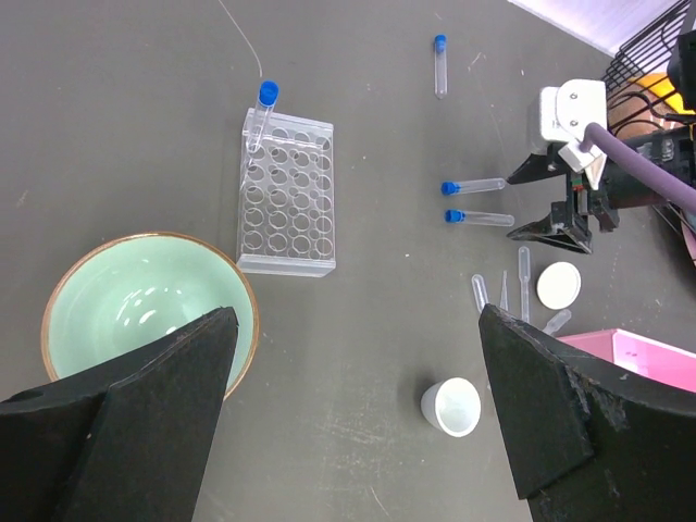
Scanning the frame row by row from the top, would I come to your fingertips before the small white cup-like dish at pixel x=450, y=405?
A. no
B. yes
B.
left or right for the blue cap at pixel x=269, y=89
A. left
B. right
A.
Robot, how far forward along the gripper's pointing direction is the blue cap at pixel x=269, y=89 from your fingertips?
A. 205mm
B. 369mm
A.
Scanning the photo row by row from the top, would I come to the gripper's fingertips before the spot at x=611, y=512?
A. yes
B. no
A.
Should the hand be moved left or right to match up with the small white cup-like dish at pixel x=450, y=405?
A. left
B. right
B.
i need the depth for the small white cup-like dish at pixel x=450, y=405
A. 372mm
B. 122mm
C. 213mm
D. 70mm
A.
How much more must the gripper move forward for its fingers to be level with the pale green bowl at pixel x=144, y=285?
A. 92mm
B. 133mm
A.
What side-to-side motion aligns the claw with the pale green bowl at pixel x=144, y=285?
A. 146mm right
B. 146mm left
B.
